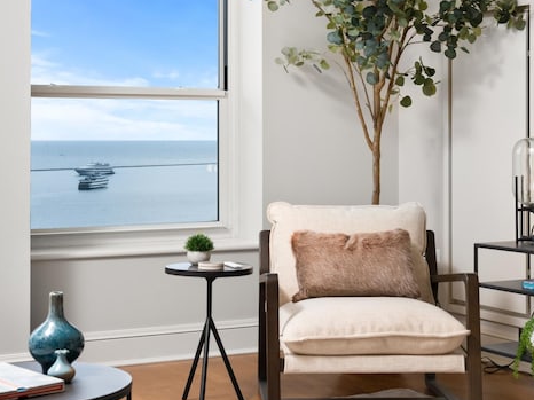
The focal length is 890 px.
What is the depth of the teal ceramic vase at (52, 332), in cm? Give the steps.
Edges: (50, 293), (80, 355)
Real size ≈ 20.0 cm
Apparent size = √((80 - 50)² + (355 - 293)²) = 69 px
Distance = focal length · real size / apparent size = 890 · 20.0 / 69 = 258.0 cm
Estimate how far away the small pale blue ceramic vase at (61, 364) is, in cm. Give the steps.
Edges: (67, 350), (57, 378)
Real size ≈ 8.4 cm
Apparent size = √((67 - 57)² + (378 - 350)²) = 30 px
Distance = focal length · real size / apparent size = 890 · 8.4 / 30 = 249.2 cm
